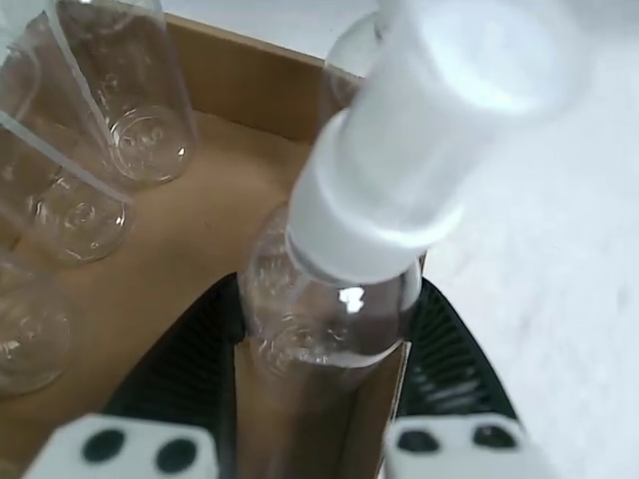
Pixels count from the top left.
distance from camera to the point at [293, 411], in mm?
roughly 171 mm

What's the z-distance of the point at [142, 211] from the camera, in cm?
roughly 19.8 cm

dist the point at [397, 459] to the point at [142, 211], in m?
roughly 0.162 m

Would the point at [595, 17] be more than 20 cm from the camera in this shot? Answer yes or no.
yes

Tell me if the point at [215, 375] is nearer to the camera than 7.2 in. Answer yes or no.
yes

